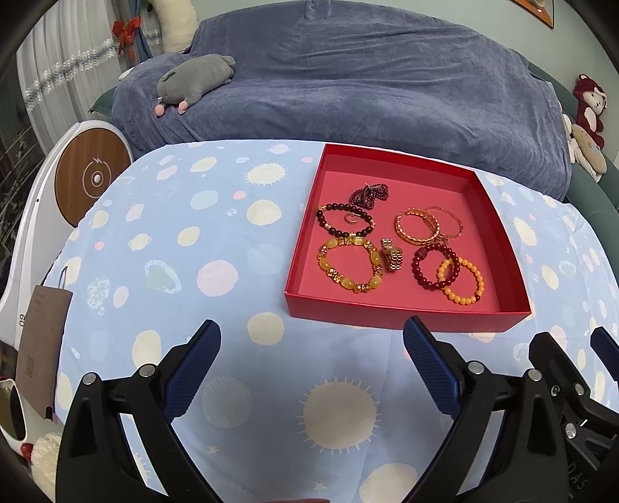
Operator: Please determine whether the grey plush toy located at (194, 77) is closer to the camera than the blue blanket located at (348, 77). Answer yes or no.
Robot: yes
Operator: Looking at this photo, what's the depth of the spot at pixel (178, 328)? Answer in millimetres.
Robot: 205
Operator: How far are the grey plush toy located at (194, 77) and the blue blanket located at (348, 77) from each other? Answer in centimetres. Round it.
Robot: 70
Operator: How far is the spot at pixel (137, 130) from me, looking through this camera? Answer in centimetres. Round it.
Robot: 77
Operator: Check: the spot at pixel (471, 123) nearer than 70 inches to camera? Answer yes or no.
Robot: yes
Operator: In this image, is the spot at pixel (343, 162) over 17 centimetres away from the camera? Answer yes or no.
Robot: yes
